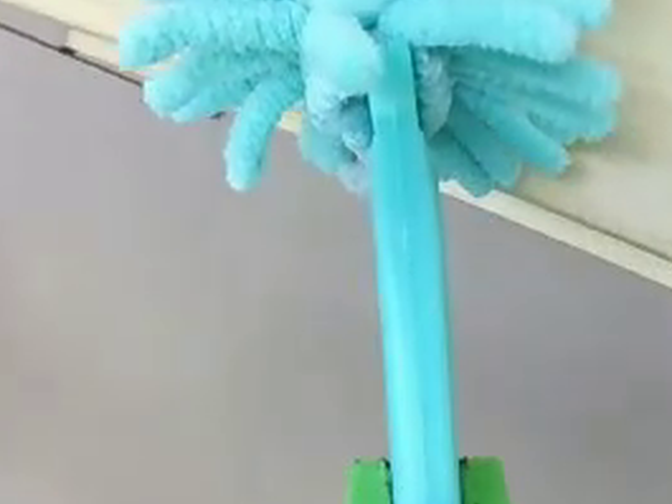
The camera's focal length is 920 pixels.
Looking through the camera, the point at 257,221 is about 574 mm away.
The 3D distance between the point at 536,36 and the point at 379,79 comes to 25 mm.
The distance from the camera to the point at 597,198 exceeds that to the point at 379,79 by 39 mm.
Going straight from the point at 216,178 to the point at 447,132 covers 439 mm.
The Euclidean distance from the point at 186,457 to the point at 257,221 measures 161 mm.
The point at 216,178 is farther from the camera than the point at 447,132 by 427 mm.
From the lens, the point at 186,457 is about 581 mm away.
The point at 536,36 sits 133 mm from the camera.
